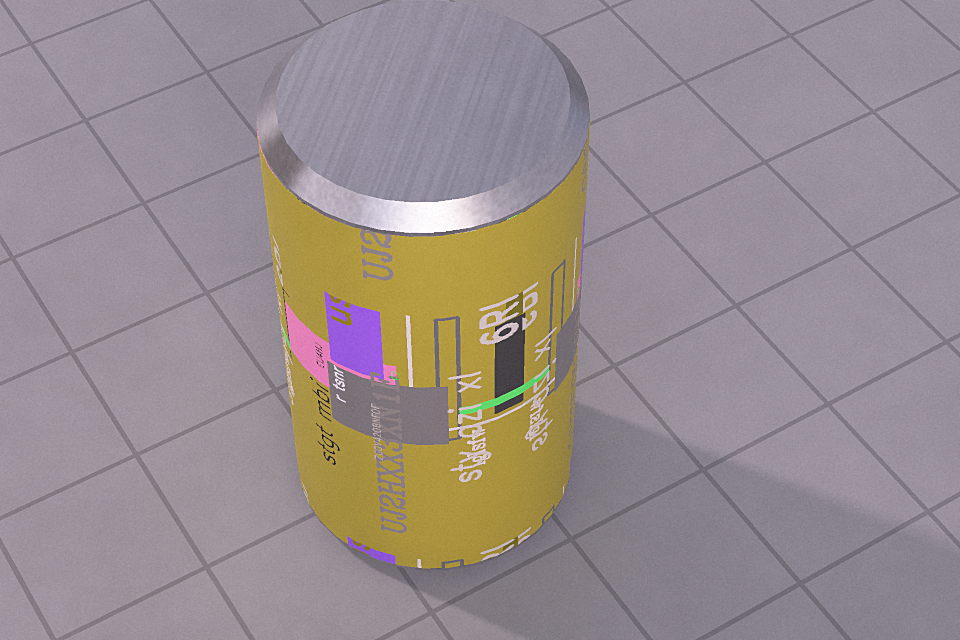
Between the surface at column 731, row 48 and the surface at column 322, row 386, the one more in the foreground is the surface at column 322, row 386.
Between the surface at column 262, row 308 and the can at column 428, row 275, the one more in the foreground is the can at column 428, row 275.
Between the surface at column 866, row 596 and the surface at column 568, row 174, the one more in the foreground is the surface at column 568, row 174.
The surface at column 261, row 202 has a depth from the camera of 54 cm.
